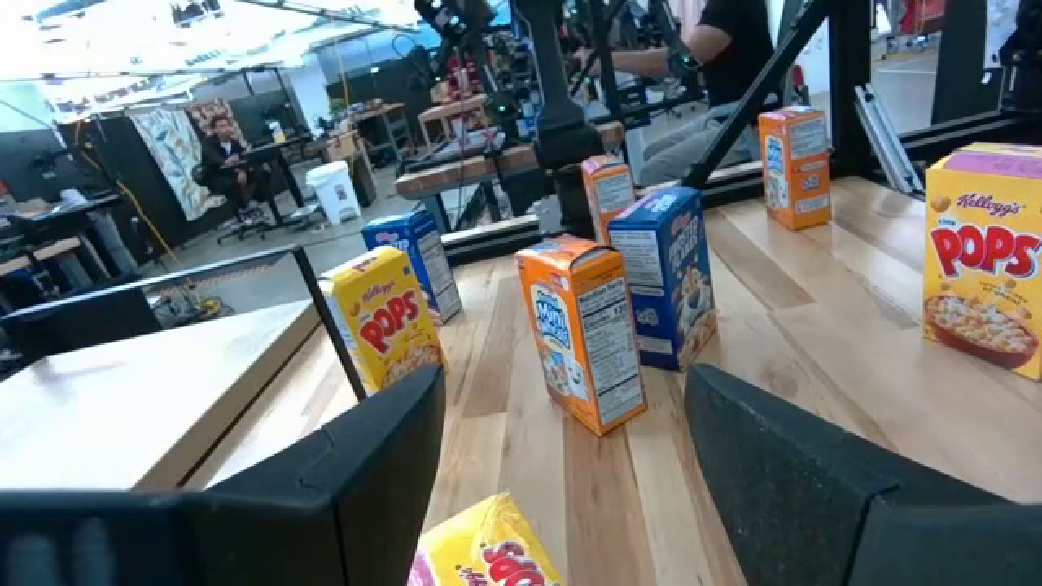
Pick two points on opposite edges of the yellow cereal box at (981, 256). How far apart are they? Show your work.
Physical size ≈ 13.2 cm
Endpoints: (981, 144), (981, 357)
Size in pixels = 357 - 144 = 213 px
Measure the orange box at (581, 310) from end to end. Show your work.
Physical size ≈ 13.4 cm
Endpoints: (563, 236), (610, 429)
Size in pixels = sqrt((610 - 563)^2 + (429 - 236)^2) = 199 px
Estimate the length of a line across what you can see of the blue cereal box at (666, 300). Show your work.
Physical size ≈ 13.3 cm
Endpoints: (651, 193), (676, 369)
Size in pixels = sqrt((676 - 651)^2 + (369 - 193)^2) = 178 px
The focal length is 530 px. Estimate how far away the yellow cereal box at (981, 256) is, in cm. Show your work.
Depth = focal length * physical size / size in pixels = 530 * 13.2 / 213 = 32.8 cm
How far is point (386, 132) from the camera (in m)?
4.55
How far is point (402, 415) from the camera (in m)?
0.08
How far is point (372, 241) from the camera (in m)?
0.58
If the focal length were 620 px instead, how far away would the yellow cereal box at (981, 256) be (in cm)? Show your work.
Depth = focal length * physical size / size in pixels = 620 * 13.2 / 213 = 38.4 cm
